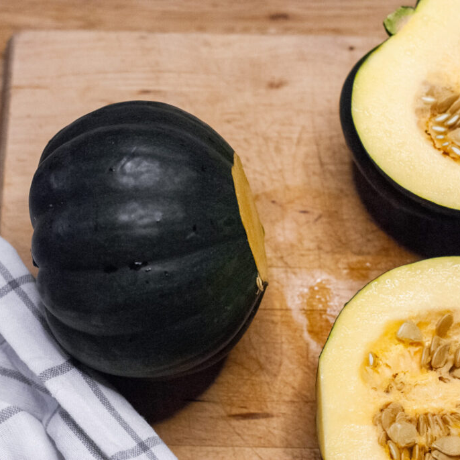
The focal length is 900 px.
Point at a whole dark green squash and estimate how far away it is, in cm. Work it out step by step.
Location: (145, 241)
Edges: (118, 105), (171, 375)
Size in pixels = √((171 − 118)² + (375 − 105)²) = 275 px
Actual size ≈ 11.7 cm
Distance = focal length × actual size / size in pixels = 900 × 11.7 / 275 = 38.3 cm
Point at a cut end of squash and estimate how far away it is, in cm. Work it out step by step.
Location: (250, 220)
Edges: (234, 153), (263, 289)
Size in pixels = √((263 − 234)² + (289 − 153)²) = 139 px
Actual size ≈ 6.3 cm
Distance = focal length × actual size / size in pixels = 900 × 6.3 / 139 = 40.8 cm
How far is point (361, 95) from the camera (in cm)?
42.8
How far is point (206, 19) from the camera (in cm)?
51.4
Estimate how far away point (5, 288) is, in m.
0.427
